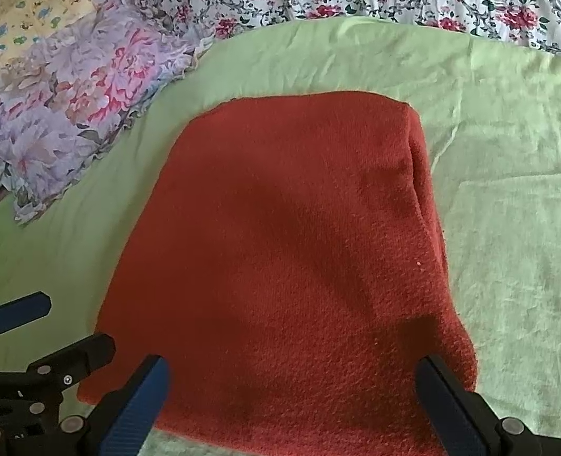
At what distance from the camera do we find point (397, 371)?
12.3 centimetres

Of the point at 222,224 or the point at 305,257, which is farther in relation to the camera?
the point at 222,224

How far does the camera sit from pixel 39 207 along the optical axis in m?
0.416

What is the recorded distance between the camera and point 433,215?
17.6 centimetres

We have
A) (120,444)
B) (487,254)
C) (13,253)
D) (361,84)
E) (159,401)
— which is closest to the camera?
(120,444)

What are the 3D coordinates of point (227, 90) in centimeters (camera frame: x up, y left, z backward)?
(18.1, 6.9, -39.4)

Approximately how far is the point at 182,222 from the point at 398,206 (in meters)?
0.146

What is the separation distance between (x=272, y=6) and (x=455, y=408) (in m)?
0.529

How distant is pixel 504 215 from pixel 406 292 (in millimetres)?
129

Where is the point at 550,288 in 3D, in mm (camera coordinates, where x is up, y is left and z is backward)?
(-34, -180, -158)

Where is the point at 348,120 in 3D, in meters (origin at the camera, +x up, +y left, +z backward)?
(0.086, -0.052, -0.242)

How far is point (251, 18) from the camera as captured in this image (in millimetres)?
436

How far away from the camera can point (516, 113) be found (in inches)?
9.69

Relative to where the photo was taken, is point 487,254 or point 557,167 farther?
point 557,167

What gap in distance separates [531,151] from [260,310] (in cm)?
27.1

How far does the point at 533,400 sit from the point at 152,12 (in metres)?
0.729

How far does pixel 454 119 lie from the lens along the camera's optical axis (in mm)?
262

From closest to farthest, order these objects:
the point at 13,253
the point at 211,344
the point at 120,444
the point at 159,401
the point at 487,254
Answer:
the point at 120,444 → the point at 159,401 → the point at 211,344 → the point at 487,254 → the point at 13,253

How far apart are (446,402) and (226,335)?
0.116m

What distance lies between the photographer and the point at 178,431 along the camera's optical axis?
0.475 ft

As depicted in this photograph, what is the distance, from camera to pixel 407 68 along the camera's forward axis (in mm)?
309

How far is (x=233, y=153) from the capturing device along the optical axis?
0.853 feet

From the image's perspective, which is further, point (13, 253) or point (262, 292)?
point (13, 253)
